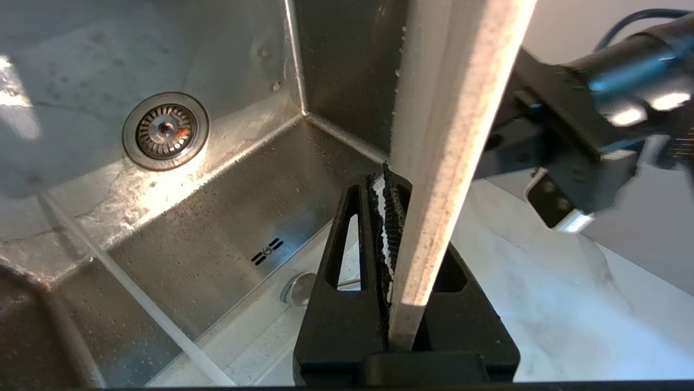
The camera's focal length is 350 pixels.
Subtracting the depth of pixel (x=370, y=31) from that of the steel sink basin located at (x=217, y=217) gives eight centimetres.
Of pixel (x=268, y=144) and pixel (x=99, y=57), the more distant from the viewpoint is pixel (x=268, y=144).
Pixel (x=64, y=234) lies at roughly forty-four centimetres from the camera.
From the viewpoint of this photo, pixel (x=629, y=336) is fifty-one centimetres away.
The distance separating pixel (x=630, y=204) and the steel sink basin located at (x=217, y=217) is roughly sixty-four centimetres.
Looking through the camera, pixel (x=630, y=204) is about fifty-three centimetres away.
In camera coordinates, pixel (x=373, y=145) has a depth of fifty-nine centimetres.
